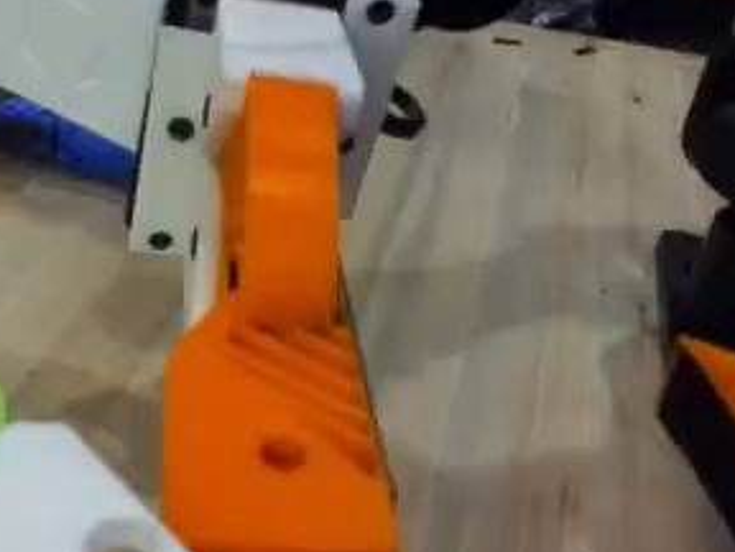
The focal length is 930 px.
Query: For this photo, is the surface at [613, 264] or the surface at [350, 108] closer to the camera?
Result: The surface at [350, 108]
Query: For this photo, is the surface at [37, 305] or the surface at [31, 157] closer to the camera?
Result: The surface at [37, 305]
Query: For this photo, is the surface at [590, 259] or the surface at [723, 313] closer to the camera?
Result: The surface at [723, 313]
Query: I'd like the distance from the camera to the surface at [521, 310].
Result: 52.4 centimeters
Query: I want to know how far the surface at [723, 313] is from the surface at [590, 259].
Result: 11.8 centimeters
